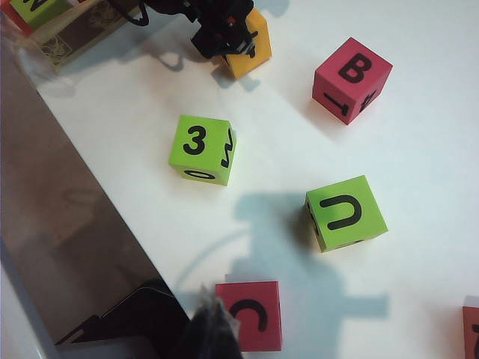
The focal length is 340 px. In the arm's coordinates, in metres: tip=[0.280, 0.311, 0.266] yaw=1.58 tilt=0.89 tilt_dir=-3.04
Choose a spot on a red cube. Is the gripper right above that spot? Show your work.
Red cube: at (251, 302)
Where the gripper would land: (261, 303)
Offset right in the picture ≈ -0.008 m
Offset up in the picture ≈ 0.001 m
Picture right, in the arm's axes = (cos(yaw), sin(yaw)) = (cos(1.58), sin(1.58)) = (-0.009, 1.000)
Picture up, in the arm's axes = (-sin(yaw), cos(yaw)) = (-1.000, -0.009)
Move = offset right × picture right + offset up × picture up = -0.008 × (-0.009, 1.000) + 0.001 × (-1.000, -0.009) = (-0.001, -0.008) m
New position = tip + move = (0.280, 0.311) + (-0.001, -0.008) = (0.279, 0.303) m
Length of the move = √((-0.001)² + (-0.008)²) = 0.008 m
Lined up (within 0.02 m)? 0.008 < 0.02, so yes
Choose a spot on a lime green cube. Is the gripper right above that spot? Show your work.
Lime green cube: at (202, 155)
Where the gripper would land: (261, 303)
Offset right in the picture ≈ -0.055 m
Offset up in the picture ≈ 0.129 m
Picture right, in the arm's axes = (cos(yaw), sin(yaw)) = (cos(1.58), sin(1.58)) = (-0.009, 1.000)
Picture up, in the arm's axes = (-sin(yaw), cos(yaw)) = (-1.000, -0.009)
Move = offset right × picture right + offset up × picture up = -0.055 × (-0.009, 1.000) + 0.129 × (-1.000, -0.009) = (-0.129, -0.056) m
New position = tip + move = (0.280, 0.311) + (-0.129, -0.056) = (0.151, 0.255) m
Length of the move = √((-0.129)² + (-0.056)²) = 0.141 m
Lined up (within 0.02 m)? 0.141 ≥ 0.02, so no
